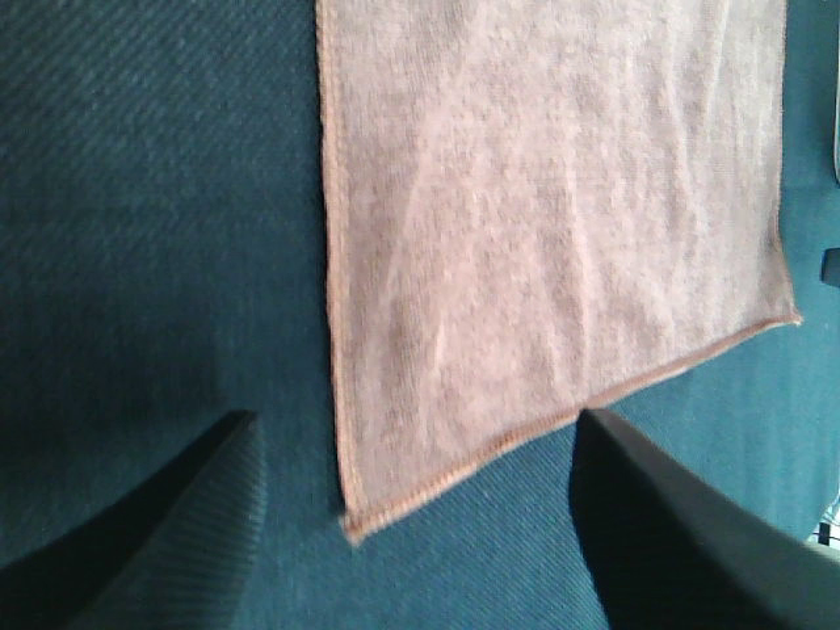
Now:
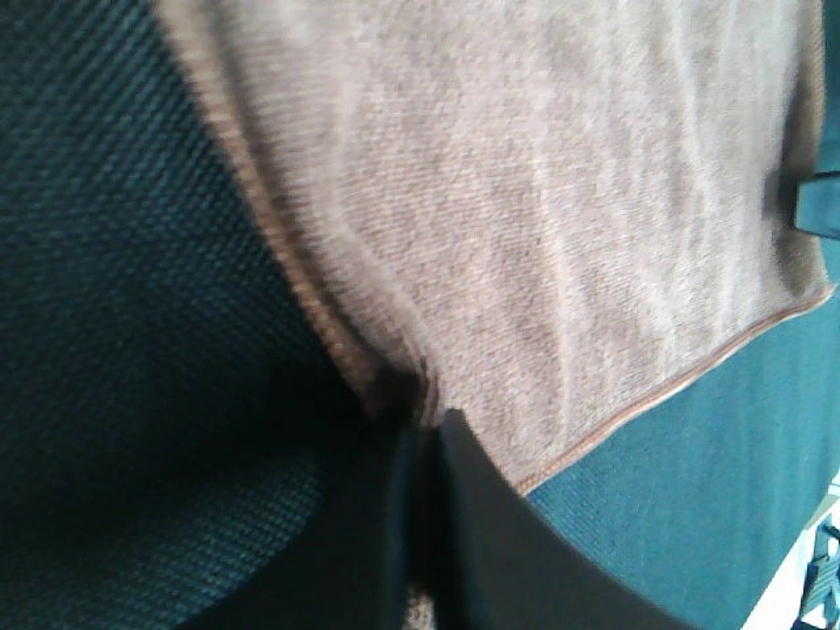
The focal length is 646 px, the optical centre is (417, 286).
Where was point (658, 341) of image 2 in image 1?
[660, 329]
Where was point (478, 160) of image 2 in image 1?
[529, 171]
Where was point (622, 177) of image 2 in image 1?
[630, 195]
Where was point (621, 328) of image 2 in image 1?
[630, 313]
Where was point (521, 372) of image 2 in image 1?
[555, 330]
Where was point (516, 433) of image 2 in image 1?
[553, 377]
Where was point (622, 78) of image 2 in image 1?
[629, 120]
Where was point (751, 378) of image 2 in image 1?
[743, 383]
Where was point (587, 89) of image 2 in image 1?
[603, 127]
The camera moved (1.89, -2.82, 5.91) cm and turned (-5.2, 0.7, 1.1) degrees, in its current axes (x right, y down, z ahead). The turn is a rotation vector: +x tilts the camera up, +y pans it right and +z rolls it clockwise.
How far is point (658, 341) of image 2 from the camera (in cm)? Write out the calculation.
In image 1: (660, 329)
Lens distortion: small
Without the rotation = (660, 329) rotated by (5.2, -0.7, -1.1) degrees = (651, 266)
Parallax in y = 266 - 341 = -75 px
Pixels from centre = 266 - 286 = -20 px
Depth = (focal length * move down - pixels from centre * move ahead) / parallax = (646 * (-2.82) - (-20) * 5.91) / (-75) = (-1821.72 - (-118.2)) / (-75) = -1703.52 / (-75) = 22.7 cm
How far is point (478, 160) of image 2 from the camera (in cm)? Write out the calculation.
In image 1: (529, 171)
Lens distortion: small
Without the rotation = (529, 171) rotated by (5.2, -0.7, -1.1) degrees = (520, 108)
Parallax in y = 108 - 160 = -52 px
Pixels from centre = 108 - 286 = -178 px
Depth = (focal length * move down - pixels from centre * move ahead) / parallax = (646 * (-2.82) - (-178) * 5.91) / (-52) = (-1821.72 - (-1051.98)) / (-52) = -769.74 / (-52) = 14.8 cm
